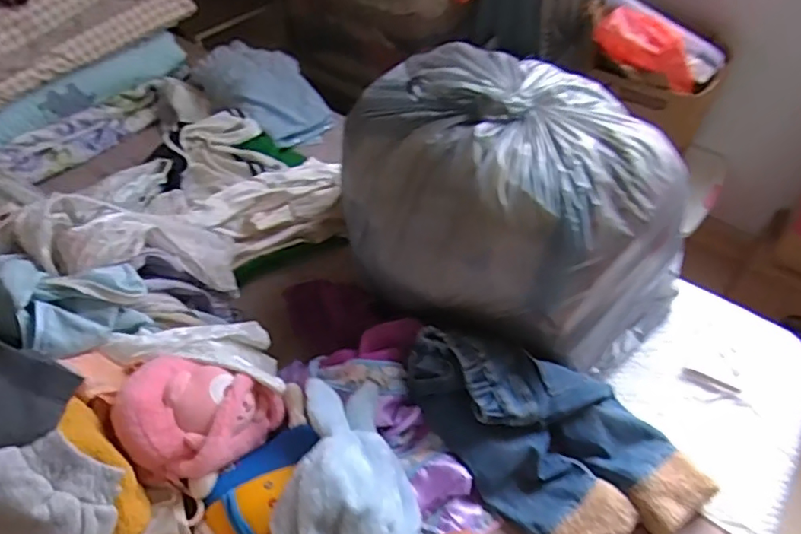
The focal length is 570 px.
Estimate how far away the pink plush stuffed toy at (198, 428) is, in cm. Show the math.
Edge pixels: (109, 416), (288, 416)
True span ~ 22.4 cm
Span in the image = 288 - 109 = 179 px
Depth = focal length * true span / span in the image = 570 * 22.4 / 179 = 71.3 cm
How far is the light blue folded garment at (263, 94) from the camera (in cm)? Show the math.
Edge pixels: (204, 56), (331, 127)
True span ~ 31.3 cm
Span in the image = sqrt((331 - 204)**2 + (127 - 56)**2) = 145 px
Depth = focal length * true span / span in the image = 570 * 31.3 / 145 = 123.0 cm
